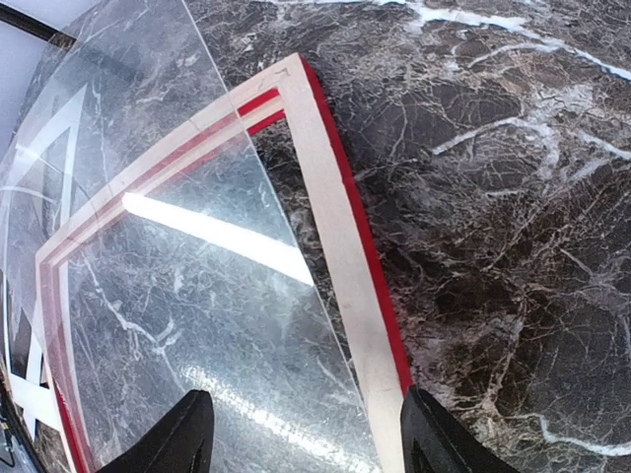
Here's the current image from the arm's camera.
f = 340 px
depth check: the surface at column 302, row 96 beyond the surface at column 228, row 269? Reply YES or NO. NO.
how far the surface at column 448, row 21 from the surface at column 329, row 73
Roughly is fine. 70 millimetres.
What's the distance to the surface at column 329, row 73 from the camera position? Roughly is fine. 165 millimetres.
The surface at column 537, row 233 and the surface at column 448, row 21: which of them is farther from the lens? The surface at column 448, row 21.
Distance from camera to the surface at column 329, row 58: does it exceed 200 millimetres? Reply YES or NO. NO.
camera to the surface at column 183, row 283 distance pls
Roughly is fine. 193 millimetres.
